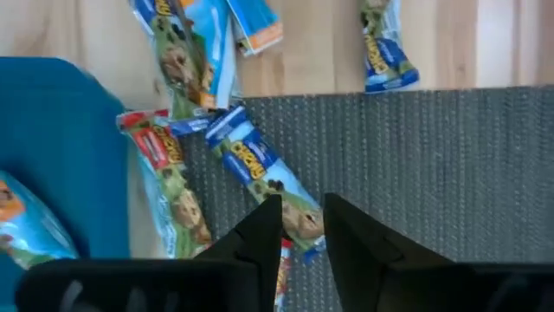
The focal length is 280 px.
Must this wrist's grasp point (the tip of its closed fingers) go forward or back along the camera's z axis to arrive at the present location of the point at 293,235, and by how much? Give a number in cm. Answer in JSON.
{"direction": "forward", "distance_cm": 11.4}

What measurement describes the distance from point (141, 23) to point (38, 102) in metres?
0.102

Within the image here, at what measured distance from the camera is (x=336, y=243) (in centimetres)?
8.6

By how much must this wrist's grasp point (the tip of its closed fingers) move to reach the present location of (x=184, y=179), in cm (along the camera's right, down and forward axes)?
(-8.0, -0.3, 9.7)

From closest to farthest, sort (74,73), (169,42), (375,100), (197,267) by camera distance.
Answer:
(197,267), (74,73), (169,42), (375,100)

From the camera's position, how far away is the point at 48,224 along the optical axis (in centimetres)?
20.6

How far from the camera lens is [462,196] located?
0.847 ft

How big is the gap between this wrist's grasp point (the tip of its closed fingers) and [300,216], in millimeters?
114

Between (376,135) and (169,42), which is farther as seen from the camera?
(376,135)

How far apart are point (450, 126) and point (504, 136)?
56 millimetres

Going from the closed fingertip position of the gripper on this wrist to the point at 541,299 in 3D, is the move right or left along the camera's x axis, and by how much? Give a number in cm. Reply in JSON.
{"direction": "right", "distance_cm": 2.4}

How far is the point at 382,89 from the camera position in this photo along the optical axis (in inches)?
9.09

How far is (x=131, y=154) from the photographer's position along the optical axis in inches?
8.84

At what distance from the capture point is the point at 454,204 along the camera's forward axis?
0.846ft

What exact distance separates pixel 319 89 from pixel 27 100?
0.231 metres

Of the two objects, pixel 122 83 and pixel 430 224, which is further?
pixel 430 224

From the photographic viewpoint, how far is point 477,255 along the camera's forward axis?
263 mm

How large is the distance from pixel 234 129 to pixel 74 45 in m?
0.143

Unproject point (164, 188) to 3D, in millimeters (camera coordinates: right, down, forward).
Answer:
(-84, 22, 206)

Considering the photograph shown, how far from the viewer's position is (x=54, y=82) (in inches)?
7.52

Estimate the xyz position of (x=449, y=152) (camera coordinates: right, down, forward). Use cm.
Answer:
(15.6, -0.6, 25.5)

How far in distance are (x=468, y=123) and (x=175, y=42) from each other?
0.855ft

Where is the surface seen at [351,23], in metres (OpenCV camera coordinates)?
(0.062, -0.116, 0.240)

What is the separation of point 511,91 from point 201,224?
0.301 meters

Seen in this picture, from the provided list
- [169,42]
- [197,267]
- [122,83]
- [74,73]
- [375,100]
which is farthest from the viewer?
[375,100]

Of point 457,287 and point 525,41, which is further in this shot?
point 525,41

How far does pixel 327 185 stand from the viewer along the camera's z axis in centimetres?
24.4
